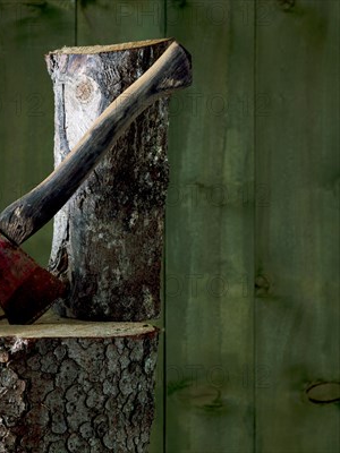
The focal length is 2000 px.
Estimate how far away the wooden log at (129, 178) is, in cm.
251.6
